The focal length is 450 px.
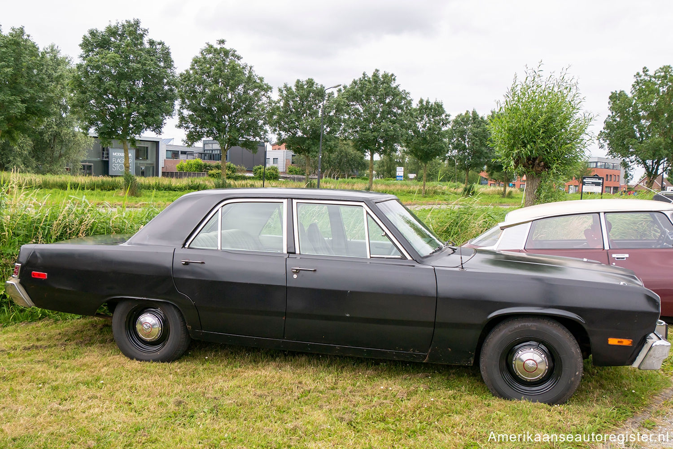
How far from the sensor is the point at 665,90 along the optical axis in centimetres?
4044

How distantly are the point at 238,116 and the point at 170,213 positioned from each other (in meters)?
31.2

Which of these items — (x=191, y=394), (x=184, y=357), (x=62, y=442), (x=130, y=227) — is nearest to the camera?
(x=62, y=442)

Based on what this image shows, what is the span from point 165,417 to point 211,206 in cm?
173

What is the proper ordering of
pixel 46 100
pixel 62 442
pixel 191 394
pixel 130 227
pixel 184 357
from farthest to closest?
pixel 46 100 → pixel 130 227 → pixel 184 357 → pixel 191 394 → pixel 62 442

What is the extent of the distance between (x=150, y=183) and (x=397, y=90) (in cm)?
1928

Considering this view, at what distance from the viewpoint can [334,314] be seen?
11.6ft

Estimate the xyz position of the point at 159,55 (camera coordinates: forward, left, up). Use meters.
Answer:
(27.30, 10.62, 10.15)

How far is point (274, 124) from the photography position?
1421 inches

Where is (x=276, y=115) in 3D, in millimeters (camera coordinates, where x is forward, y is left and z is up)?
(36094, 4788, 8651)

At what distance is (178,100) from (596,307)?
34.5 m

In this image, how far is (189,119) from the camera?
109ft

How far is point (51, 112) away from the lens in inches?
1183

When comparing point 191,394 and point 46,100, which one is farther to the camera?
point 46,100

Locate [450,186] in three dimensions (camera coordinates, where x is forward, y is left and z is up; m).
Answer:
(9.84, -2.46, 0.82)

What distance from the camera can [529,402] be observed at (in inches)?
128

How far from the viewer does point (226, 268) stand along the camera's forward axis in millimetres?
3764

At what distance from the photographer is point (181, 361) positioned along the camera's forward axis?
13.3 ft

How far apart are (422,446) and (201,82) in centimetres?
3363

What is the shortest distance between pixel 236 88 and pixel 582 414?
110 ft

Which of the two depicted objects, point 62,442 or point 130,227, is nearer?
point 62,442

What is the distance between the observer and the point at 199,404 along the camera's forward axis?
330 centimetres

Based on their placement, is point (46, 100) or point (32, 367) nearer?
point (32, 367)
